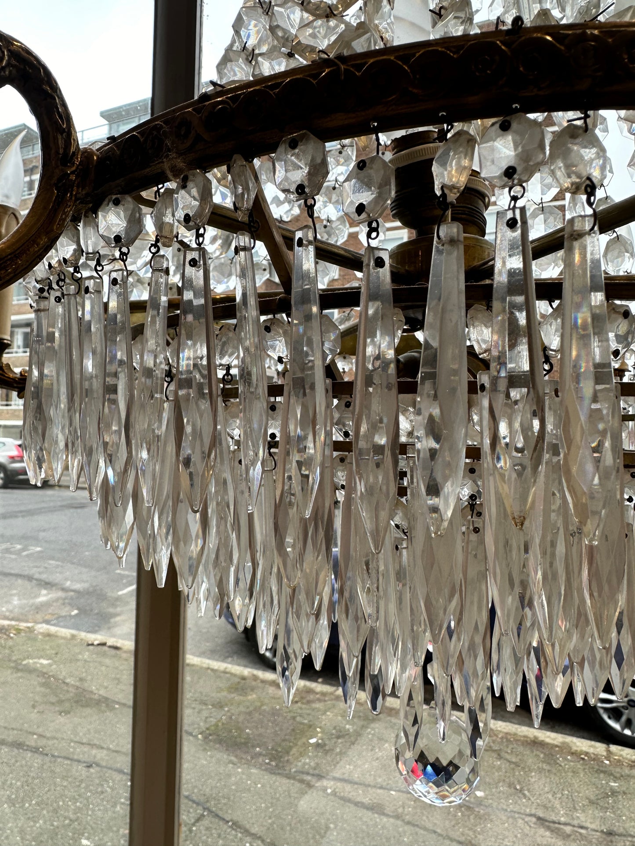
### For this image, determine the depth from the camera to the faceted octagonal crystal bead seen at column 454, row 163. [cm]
26.3

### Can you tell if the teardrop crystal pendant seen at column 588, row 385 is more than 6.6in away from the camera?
yes

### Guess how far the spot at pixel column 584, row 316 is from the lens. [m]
0.252

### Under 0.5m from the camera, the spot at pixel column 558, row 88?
yes

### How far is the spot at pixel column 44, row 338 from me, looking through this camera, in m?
0.371

